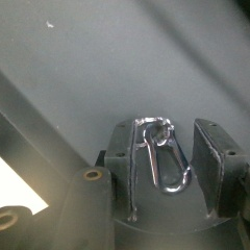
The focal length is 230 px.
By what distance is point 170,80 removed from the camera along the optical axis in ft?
0.438

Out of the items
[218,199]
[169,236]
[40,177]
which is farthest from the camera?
[169,236]

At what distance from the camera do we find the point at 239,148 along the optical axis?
0.075 meters

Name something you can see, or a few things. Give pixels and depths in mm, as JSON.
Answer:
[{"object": "small silver carabiner clip", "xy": [164, 155], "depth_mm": 137}]

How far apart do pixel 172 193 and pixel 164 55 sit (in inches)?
3.32

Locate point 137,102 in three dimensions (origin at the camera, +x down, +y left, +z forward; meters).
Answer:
(-0.013, -0.007, 0.136)

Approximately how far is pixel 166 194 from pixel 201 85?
0.230 ft

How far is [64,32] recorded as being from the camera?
0.442 ft

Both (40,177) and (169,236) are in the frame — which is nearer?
(40,177)

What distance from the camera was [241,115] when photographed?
0.435 feet

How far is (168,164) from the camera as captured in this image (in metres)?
0.138

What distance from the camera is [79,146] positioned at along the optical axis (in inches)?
5.50

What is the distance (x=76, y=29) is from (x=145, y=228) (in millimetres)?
128

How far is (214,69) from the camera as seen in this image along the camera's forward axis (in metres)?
0.131

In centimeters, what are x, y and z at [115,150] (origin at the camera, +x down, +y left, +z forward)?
(0.9, 0.3, 7.9)

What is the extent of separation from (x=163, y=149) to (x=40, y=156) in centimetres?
7.4

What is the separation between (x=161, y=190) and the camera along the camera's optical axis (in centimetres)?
14.0
